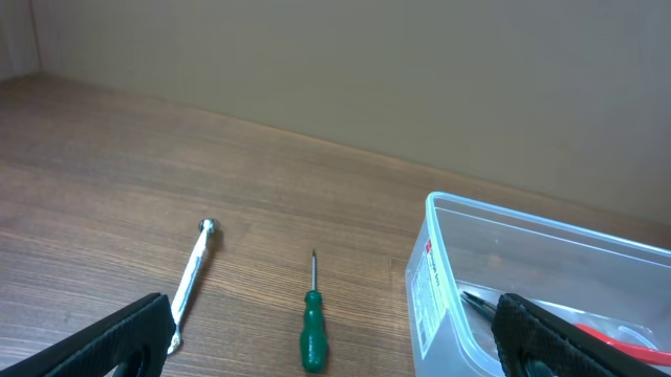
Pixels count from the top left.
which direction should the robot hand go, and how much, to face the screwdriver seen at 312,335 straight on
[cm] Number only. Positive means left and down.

[+1.8, +14.7]

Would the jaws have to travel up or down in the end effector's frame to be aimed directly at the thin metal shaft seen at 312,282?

down

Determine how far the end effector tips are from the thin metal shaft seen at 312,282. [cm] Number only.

24.0

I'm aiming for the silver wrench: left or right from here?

left

